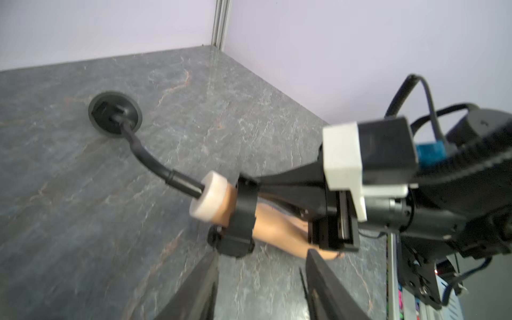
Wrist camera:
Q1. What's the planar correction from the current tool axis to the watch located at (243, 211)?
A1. The in-plane displacement from the gripper axis to the watch located at (243, 211) amounts to 1.3 cm left and 2.5 cm down.

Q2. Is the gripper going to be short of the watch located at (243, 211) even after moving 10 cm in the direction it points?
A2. no

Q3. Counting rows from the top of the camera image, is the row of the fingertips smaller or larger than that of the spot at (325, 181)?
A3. The row number is larger for the fingertips.

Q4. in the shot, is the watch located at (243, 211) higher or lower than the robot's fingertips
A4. In the shot, the watch located at (243, 211) appears higher than the robot's fingertips.

